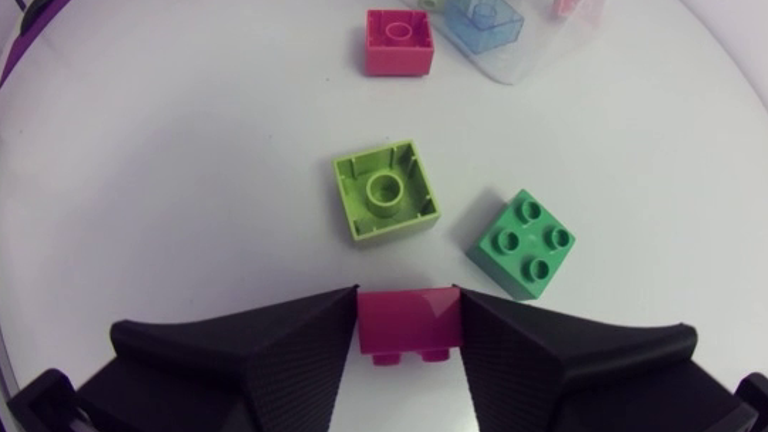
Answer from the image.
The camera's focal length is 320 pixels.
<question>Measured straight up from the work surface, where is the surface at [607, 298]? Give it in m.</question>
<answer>0.000 metres</answer>
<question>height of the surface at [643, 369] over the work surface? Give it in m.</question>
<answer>0.080 metres</answer>
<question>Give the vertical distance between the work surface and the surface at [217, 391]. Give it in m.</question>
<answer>0.073 metres</answer>
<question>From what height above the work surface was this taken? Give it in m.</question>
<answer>0.130 metres</answer>
